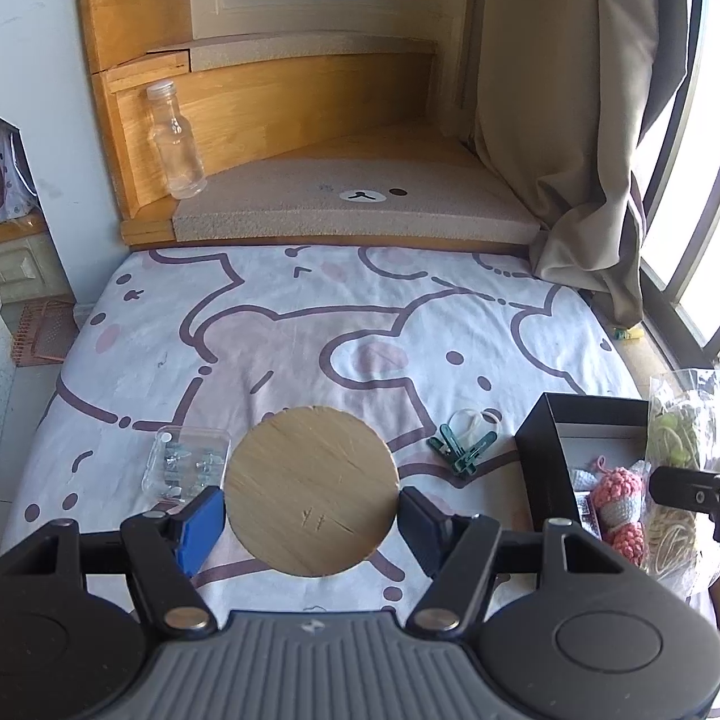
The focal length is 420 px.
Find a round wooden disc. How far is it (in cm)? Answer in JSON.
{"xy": [310, 480], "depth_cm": 15.0}
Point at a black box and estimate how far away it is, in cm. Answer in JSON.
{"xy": [616, 437], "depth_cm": 37.7}
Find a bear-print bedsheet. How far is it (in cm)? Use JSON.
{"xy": [225, 337], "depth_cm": 46.1}
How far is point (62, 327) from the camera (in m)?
0.680
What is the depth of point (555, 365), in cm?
44.9
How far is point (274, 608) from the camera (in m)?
0.288
